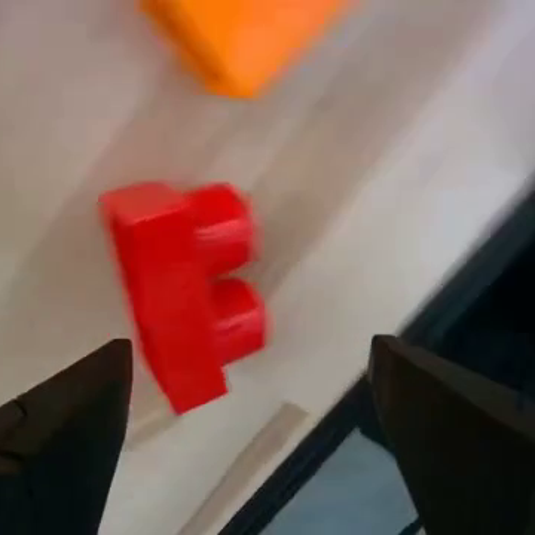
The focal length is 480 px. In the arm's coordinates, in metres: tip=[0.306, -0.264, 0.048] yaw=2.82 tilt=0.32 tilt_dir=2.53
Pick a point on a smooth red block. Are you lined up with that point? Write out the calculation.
Smooth red block: pixel (183, 232)
Where the gripper would land: (216, 301)
Offset right in the picture ≈ -0.008 m
Offset up in the picture ≈ 0.022 m
Picture right, in the arm's axes = (cos(yaw), sin(yaw)) = (cos(2.82), sin(2.82)) = (-0.949, 0.316)
Picture up, in the arm's axes = (-sin(yaw), cos(yaw)) = (-0.316, -0.949)
Move = offset right * picture right + offset up * picture up = -0.008 * (-0.949, 0.316) + 0.022 * (-0.316, -0.949) = (0.001, -0.023) m
Goal = tip + move = (0.306, -0.264) + (0.001, -0.023) = (0.307, -0.287) m
Length of the move = sqrt(0.001^2 + (-0.023)^2) = 0.023 m
Lined up (within 0.02 m)? 0.023 >= 0.02, so no
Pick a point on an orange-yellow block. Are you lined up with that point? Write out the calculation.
Orange-yellow block: pixel (240, 37)
Where the gripper would land: (216, 301)
Offset right in the picture ≈ 0.005 m
Offset up in the picture ≈ 0.066 m
Picture right, in the arm's axes = (cos(yaw), sin(yaw)) = (cos(2.82), sin(2.82)) = (-0.949, 0.316)
Picture up, in the arm's axes = (-sin(yaw), cos(yaw)) = (-0.316, -0.949)
Move = offset right * picture right + offset up * picture up = 0.005 * (-0.949, 0.316) + 0.066 * (-0.316, -0.949) = (-0.026, -0.061) m
Goal = tip + move = (0.306, -0.264) + (-0.026, -0.061) = (0.280, -0.325) m
Length of the move = sqrt((-0.026)^2 + (-0.061)^2) = 0.066 m
Lined up (within 0.02 m)? 0.066 >= 0.02, so no
